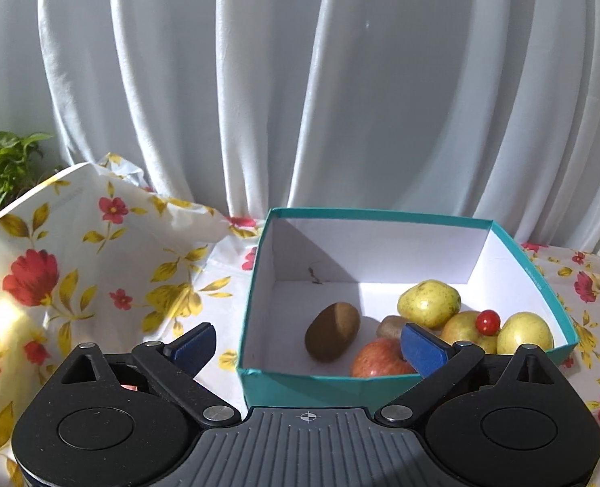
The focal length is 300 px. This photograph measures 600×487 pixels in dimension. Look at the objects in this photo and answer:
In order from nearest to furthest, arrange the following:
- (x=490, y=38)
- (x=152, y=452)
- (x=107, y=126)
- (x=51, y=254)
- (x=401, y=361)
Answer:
1. (x=152, y=452)
2. (x=401, y=361)
3. (x=51, y=254)
4. (x=490, y=38)
5. (x=107, y=126)

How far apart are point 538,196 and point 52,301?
772 millimetres

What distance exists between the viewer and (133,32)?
0.299 meters

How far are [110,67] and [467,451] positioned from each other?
1.912 ft

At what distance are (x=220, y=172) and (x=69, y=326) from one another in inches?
13.20

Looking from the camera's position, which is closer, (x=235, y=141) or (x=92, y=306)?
(x=92, y=306)

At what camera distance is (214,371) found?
278mm

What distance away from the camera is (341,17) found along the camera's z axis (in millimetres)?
298

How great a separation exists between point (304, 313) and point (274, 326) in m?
0.040

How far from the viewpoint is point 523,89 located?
1.108 feet

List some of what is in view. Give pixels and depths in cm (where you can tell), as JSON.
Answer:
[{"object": "small red cherry tomato", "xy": [488, 321], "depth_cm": 23.9}, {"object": "brown kiwi", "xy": [333, 331], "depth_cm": 28.2}, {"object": "green plant", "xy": [8, 164]}, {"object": "red apple", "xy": [377, 360], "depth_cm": 23.0}, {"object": "flowered cloth", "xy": [84, 277], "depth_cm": 29.8}, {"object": "teal box", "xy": [262, 301]}]

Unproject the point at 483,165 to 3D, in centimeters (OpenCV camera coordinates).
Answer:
(31.3, -13.6, 43.8)

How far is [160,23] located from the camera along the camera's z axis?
1.046 ft

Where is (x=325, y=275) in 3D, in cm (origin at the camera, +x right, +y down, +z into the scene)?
(3.2, 4.1, 38.7)

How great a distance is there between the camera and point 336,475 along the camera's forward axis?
1.63 inches

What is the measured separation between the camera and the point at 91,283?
30.3 centimetres

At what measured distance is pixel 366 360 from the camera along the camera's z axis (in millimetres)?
235

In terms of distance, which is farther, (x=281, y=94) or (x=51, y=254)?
(x=281, y=94)
